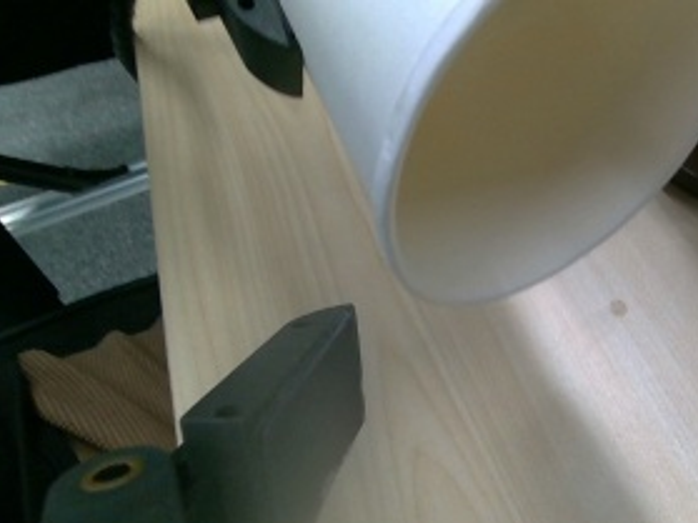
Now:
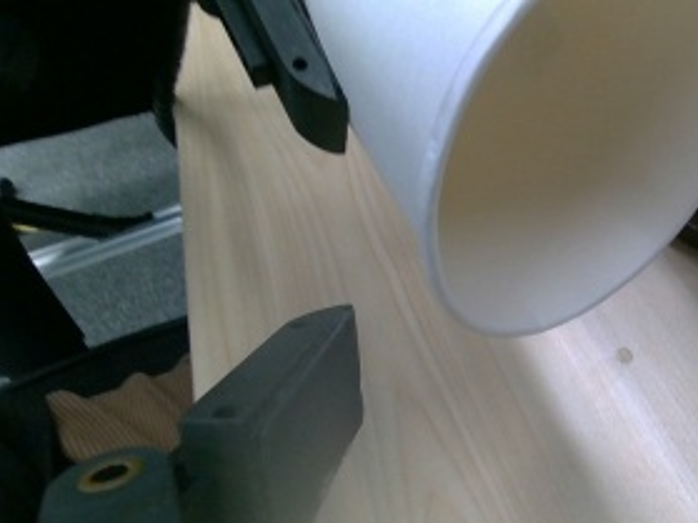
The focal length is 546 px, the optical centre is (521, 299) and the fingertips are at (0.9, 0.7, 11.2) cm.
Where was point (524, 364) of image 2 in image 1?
[513, 316]
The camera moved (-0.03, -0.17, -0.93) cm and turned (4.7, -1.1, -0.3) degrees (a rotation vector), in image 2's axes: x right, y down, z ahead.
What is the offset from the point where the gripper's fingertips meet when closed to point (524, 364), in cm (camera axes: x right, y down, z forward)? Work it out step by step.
In image 1: (513, 316)
Lens distortion: small
Without the rotation = (513, 316) rotated by (-4.7, 1.1, 0.3) degrees = (523, 361)
Parallax in y = 361 - 364 = -3 px, too small to triangulate
Estimated depth ≈ 19.9 cm
Right of the camera = (x - centre x) × depth / focal length = (524 - 521) × 19.9 / 546 = 0.1 cm
Down from the camera = (y - centre y) × depth / focal length = (364 - 299) × 19.9 / 546 = 2.4 cm
Offset = (right, down, depth) - fingertips = (0.1, 2.4, 19.9) - (0.9, 0.7, 11.2) = (-0.8, 1.7, 8.7) cm
Between the fingers? no
